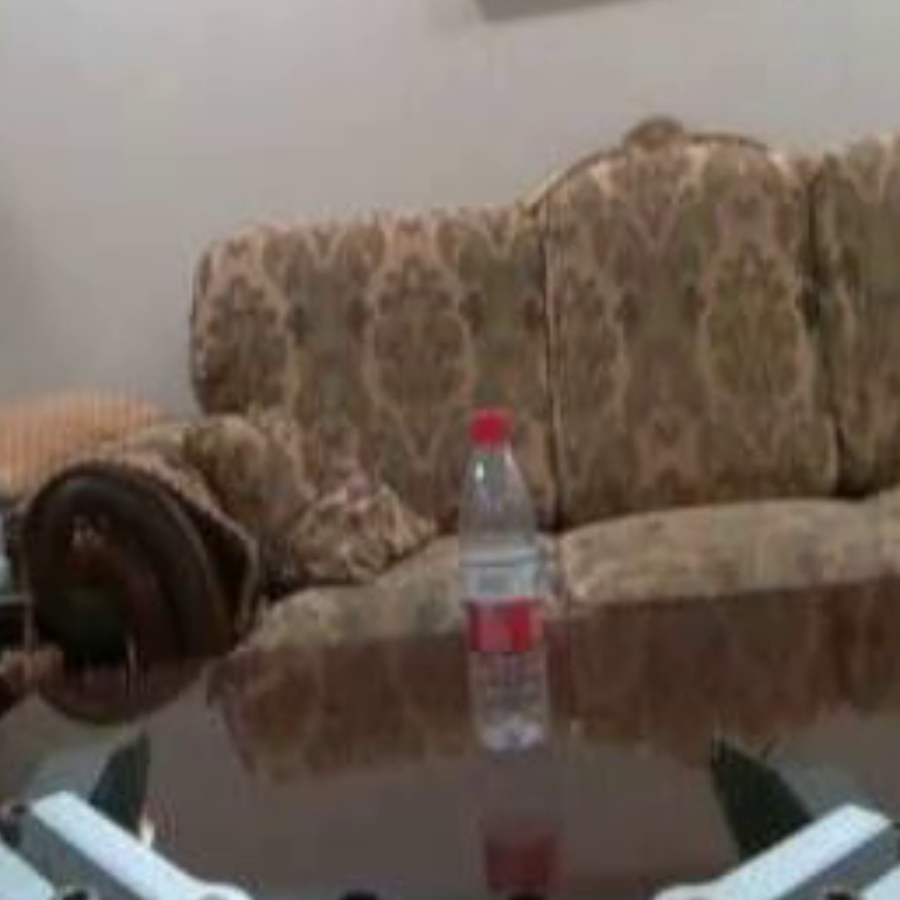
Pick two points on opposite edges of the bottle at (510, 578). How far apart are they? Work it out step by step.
True span ≈ 6.7 cm
Edge pixels: (462, 581), (546, 577)
Apparent span = √((546 − 462)² + (581 − 577)²) = 84 px
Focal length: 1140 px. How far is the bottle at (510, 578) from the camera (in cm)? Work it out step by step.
Depth = focal length × true span / apparent span = 1140 × 6.7 / 84 = 90.9 cm
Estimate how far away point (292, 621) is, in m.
1.720
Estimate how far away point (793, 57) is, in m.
2.431
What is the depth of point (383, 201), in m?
2.575
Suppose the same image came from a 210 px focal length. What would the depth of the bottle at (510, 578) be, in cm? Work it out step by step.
Depth = focal length × true span / apparent span = 210 × 6.7 / 84 = 16.8 cm
